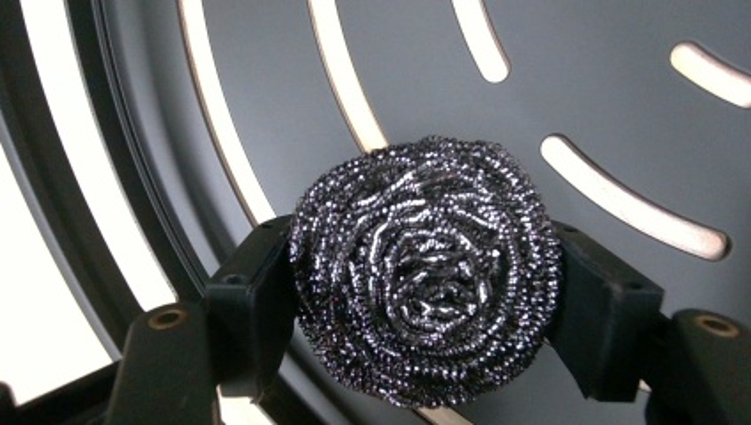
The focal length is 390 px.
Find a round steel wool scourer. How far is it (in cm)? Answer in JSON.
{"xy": [425, 252], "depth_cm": 6.1}
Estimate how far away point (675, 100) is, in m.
0.104
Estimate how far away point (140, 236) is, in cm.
12.6
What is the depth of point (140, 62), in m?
0.120
